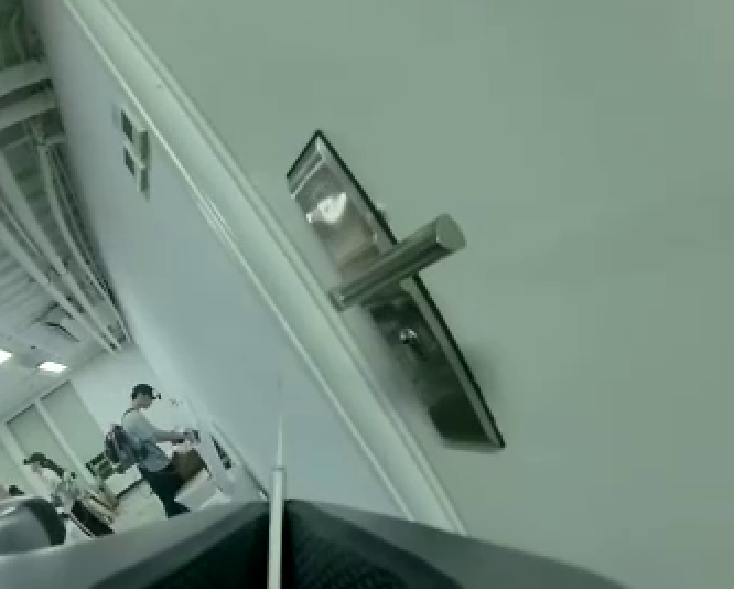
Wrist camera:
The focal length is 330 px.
does the key at column 274, row 521 exceed 20 centimetres in distance from the camera
Answer yes or no.
no

How far back from the lens is the spot at pixel column 93, row 274?
approximately 205.7 centimetres

When you look at this photo, can you tell me which of the two, the spot at pixel column 173, row 296 or the spot at pixel column 261, row 215, is positioned farther away from the camera that took it?
the spot at pixel column 173, row 296

Check: the spot at pixel column 261, row 276 nearer than 60 centimetres to camera? Answer yes or no.
yes

Need the closer of the spot at pixel column 34, row 340 and the spot at pixel column 281, row 263 to the camera.
the spot at pixel column 281, row 263

I need to know: is the spot at pixel column 250, row 181 over 17 centimetres from the camera? Answer yes or no.
yes

If you measured straight from the spot at pixel column 261, row 215 to the key at column 274, row 521 with a ruler, what would you get?
approximately 36.0 centimetres

Can you measure the spot at pixel column 250, row 181 to the spot at pixel column 93, row 274?
approximately 260.2 centimetres

